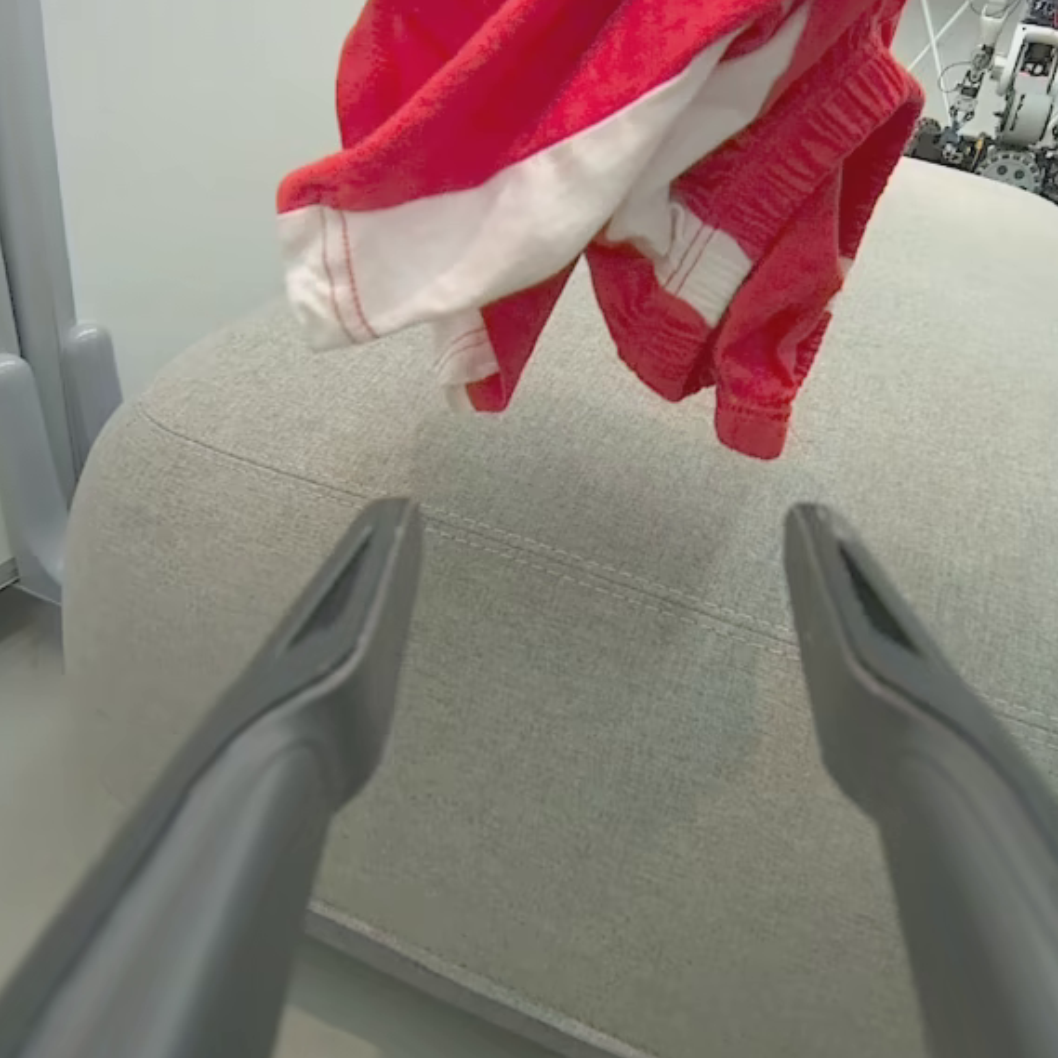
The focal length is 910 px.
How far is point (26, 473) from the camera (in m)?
0.647
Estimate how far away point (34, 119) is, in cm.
58.7
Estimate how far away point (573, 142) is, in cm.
20.5
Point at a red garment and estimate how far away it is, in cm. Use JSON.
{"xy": [625, 86], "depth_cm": 20.0}
